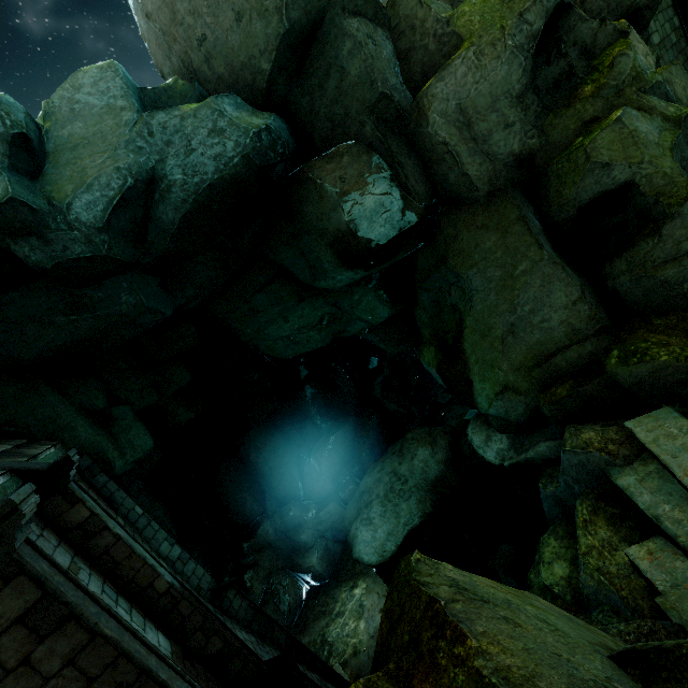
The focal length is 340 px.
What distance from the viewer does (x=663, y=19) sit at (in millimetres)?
13320

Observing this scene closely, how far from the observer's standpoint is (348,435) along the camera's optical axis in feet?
74.7

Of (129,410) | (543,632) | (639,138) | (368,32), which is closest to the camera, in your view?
(543,632)

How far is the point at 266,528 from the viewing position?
19.4 m

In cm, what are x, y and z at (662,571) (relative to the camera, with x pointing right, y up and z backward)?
(468, -334, -505)

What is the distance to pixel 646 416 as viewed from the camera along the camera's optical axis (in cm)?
673

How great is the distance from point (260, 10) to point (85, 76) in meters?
4.13

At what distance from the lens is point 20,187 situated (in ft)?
21.7

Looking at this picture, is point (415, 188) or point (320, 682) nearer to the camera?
point (415, 188)

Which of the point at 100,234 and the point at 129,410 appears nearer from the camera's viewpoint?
the point at 100,234

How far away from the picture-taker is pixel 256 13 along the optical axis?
6914 millimetres

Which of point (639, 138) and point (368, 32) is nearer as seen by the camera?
point (639, 138)

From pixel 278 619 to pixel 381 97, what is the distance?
21939mm

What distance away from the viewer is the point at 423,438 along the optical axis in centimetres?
1428

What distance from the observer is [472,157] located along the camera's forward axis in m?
8.22

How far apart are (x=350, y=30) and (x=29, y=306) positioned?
9.37 metres

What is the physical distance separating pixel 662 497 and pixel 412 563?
5594 mm

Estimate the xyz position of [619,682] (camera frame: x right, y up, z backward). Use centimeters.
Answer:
(151, -185, -188)

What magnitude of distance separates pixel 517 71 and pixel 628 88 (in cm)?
244

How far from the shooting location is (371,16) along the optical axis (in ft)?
24.4

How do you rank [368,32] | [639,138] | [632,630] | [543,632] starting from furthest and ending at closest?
[368,32]
[639,138]
[632,630]
[543,632]

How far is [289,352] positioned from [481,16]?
11283 millimetres

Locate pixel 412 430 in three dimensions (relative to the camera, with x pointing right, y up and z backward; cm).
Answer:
(307, -390, -1549)
